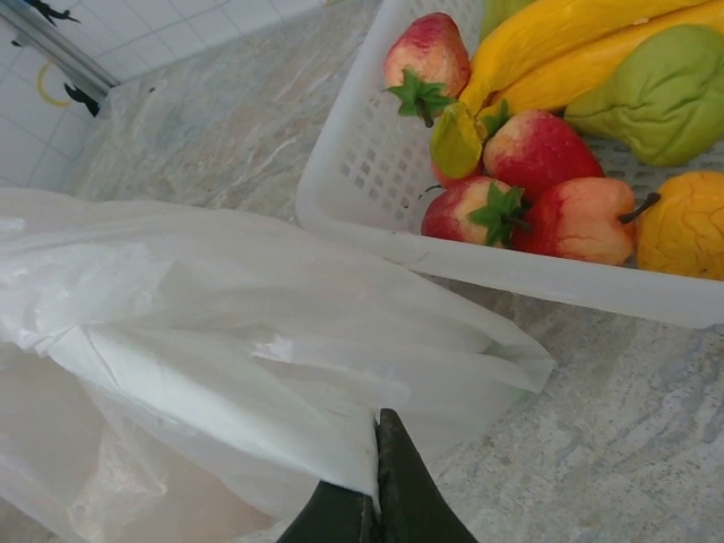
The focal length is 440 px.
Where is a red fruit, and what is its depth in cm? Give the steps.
Pixel: (536, 152)
Endpoints: (486, 169), (578, 136)
Size in the image = √((578 − 486)² + (169 − 136)²) = 98 px
True size ≈ 5.5 cm
Depth = focal length × true size / size in the image = 440 × 5.5 / 98 = 24.7 cm
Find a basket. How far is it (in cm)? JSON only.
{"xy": [363, 198], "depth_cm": 27.9}
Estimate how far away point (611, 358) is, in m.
0.241
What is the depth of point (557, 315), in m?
0.265
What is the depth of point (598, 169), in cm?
25.9
